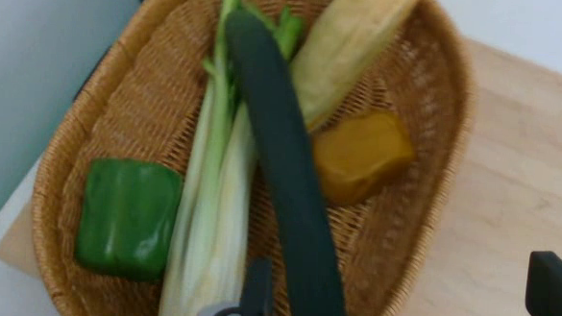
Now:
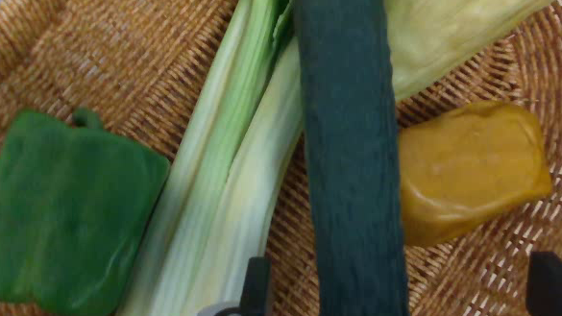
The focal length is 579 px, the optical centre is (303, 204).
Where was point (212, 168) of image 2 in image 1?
[208, 179]
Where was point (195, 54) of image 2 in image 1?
[187, 121]
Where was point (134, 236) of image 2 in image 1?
[169, 220]
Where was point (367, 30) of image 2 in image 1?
[279, 80]
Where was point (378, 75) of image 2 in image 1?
[289, 102]
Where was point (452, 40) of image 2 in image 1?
[333, 79]
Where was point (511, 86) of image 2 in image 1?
[388, 104]
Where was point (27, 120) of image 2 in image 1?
[99, 164]
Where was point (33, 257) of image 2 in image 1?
[114, 237]
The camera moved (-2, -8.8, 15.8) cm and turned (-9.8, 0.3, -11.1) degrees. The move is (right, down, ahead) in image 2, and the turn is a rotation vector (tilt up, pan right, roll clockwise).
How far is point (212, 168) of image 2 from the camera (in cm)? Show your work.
Match in image 1: (208, 179)
Lens distortion: small
Corrected for the turn = (208, 179) rotated by (9.8, -0.3, 11.1) degrees = (219, 60)
Parallax in y = 60 - 168 = -108 px
Pixels from centre = 60 - 204 = -144 px
Depth = (focal length * move down - pixels from centre * move ahead) / parallax = (579 * (-8.8) - (-144) * 15.8) / (-108) = (-5095.2 - (-2275.2)) / (-108) = -2820 / (-108) = 26.1 cm
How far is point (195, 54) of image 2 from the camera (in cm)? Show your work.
Match in image 1: (187, 121)
Lens distortion: small
Corrected for the turn = (187, 121) rotated by (9.8, -0.3, 11.1) degrees = (208, -6)
Parallax in y = -6 - 54 = -60 px
Pixels from centre = -6 - 204 = -210 px
Depth = (focal length * move down - pixels from centre * move ahead) / parallax = (579 * (-8.8) - (-210) * 15.8) / (-60) = (-5095.2 - (-3318)) / (-60) = -1777.2 / (-60) = 29.6 cm
